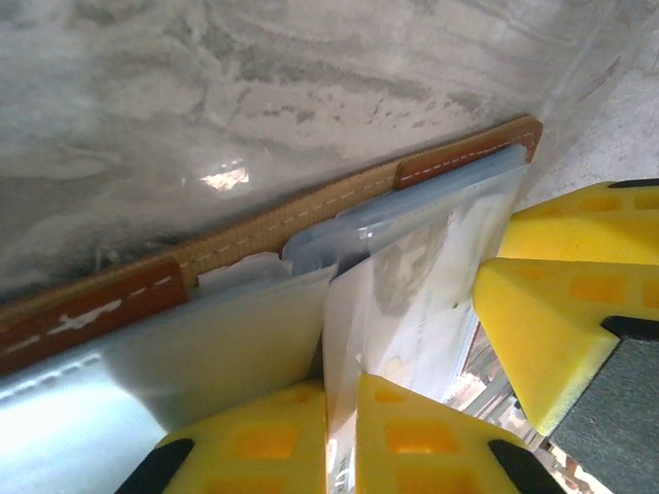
The surface at x=464, y=75 and the surface at x=597, y=168 differ in depth, and the closer of them is the surface at x=464, y=75.
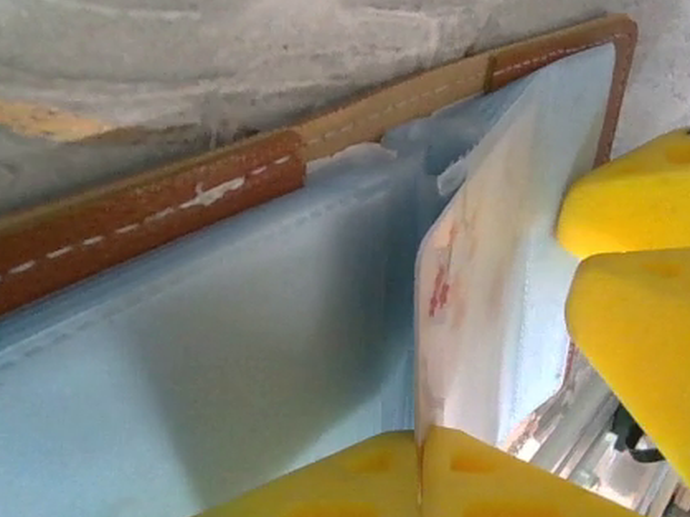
The surface at x=446, y=314 and the surface at x=208, y=152 differ in depth, and the closer of them is the surface at x=208, y=152.
